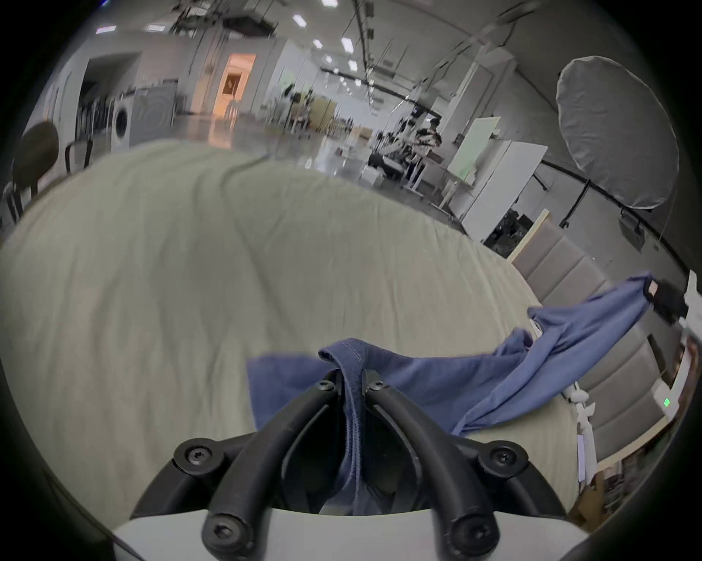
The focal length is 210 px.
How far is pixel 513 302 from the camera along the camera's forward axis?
0.500 metres

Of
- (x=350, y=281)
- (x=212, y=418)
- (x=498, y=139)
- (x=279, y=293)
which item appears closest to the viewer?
(x=212, y=418)

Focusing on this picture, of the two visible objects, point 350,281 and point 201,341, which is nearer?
point 201,341

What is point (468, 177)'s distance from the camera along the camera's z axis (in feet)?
9.449

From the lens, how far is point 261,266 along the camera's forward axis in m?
0.219

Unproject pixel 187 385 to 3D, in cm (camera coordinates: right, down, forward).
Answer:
(-12.1, 7.7, 11.0)

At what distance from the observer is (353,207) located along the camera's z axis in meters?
0.430

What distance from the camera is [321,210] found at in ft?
1.195

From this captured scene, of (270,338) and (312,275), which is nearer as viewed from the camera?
(270,338)

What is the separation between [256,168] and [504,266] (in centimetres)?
93.4

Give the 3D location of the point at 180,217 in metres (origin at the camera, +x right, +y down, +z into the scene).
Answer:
(-0.229, -0.086, 0.210)

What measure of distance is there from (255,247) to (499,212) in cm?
286.8

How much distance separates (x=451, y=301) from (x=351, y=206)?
280 mm

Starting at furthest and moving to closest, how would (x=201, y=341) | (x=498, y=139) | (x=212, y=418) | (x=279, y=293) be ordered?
(x=498, y=139) → (x=279, y=293) → (x=201, y=341) → (x=212, y=418)

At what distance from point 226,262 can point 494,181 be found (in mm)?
3380

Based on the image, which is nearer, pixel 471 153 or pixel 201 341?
pixel 201 341

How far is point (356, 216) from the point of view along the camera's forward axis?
40.3 cm

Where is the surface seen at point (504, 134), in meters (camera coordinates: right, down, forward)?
(2.540, -2.441, 2.235)

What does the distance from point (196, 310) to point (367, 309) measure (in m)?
0.182

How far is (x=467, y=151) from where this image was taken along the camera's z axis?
290.4cm

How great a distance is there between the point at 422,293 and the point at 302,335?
0.206 meters

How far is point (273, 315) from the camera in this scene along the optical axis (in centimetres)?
18.6

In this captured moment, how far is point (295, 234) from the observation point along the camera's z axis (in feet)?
0.932
